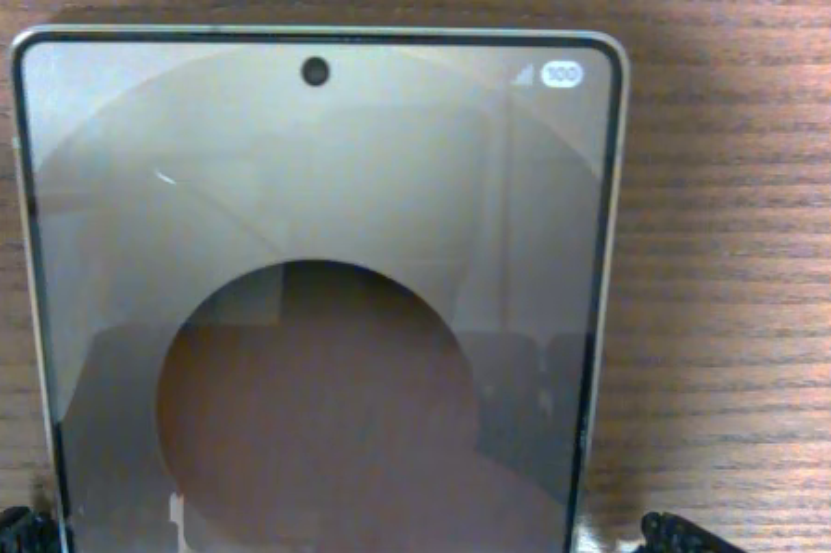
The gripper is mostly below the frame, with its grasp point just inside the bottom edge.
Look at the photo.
What lateral and vertical jog brings the TCP onto the line toward the phone seen at 316,279 in inches? Count right and down as positive.
(-0.2, -1.7)
What's the z-distance of the phone seen at 316,279 from the camera in inches?
3.2
